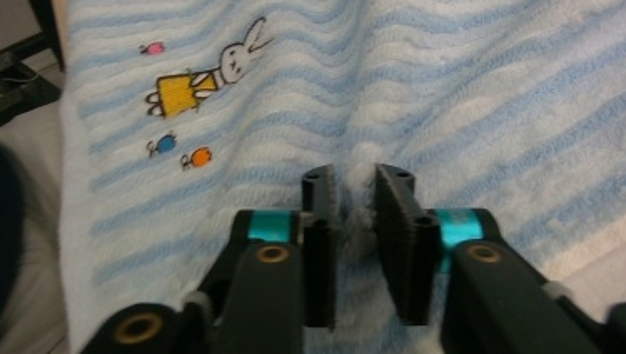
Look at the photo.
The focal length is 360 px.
1. please estimate depth for the rabbit motif @ (206, 72)
Give it in metres.
0.146 m
2. Between the spot at pixel (453, 139) and the rabbit motif @ (206, 72), what's the distance? Give it in metres.
0.099 m
3. Give me the depth of the spot at pixel (596, 217). Give it in metres.
0.086 m
4. Need depth of the spot at pixel (453, 139) from the camera. Give it in metres.
0.098 m
5. Depth to the spot at pixel (106, 74), please. Give it in metres.
0.149 m
